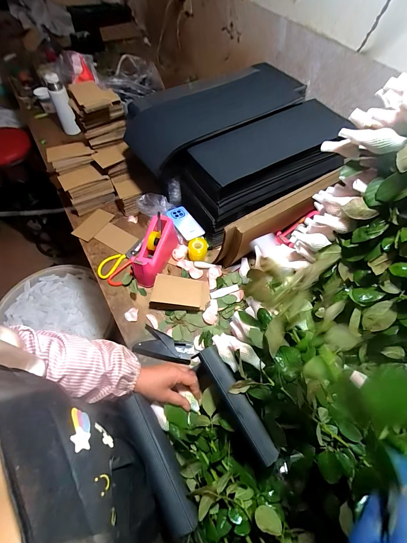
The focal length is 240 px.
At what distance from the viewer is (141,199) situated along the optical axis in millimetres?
780

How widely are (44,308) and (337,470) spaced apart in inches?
50.15

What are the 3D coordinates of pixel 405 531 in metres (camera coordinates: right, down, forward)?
(0.167, 0.215, 0.201)

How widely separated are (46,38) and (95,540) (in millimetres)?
2302

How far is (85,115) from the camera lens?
0.719 meters

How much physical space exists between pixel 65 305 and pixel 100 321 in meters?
0.189

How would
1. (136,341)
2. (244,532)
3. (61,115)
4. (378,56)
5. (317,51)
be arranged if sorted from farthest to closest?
(61,115) > (317,51) > (378,56) > (136,341) > (244,532)

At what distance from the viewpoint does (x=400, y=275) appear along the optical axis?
0.440m

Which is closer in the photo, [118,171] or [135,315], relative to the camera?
[135,315]

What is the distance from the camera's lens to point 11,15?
1651 mm

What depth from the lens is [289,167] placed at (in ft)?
2.372

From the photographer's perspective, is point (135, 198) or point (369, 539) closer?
point (369, 539)

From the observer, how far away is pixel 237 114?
3.066 feet

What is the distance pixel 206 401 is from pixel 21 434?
1.153 ft

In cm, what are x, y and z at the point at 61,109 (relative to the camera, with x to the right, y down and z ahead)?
(-61.7, -70.2, 105.8)

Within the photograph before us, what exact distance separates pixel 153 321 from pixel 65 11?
238.4 centimetres

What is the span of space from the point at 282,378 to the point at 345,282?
0.789 ft

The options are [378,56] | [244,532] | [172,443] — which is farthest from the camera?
[378,56]

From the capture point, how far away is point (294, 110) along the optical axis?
0.836 metres

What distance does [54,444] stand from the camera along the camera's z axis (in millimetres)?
245

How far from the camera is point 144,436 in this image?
1.408 ft

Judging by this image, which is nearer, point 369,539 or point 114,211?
point 369,539

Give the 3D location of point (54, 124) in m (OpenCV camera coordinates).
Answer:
(-0.755, -0.744, 1.237)
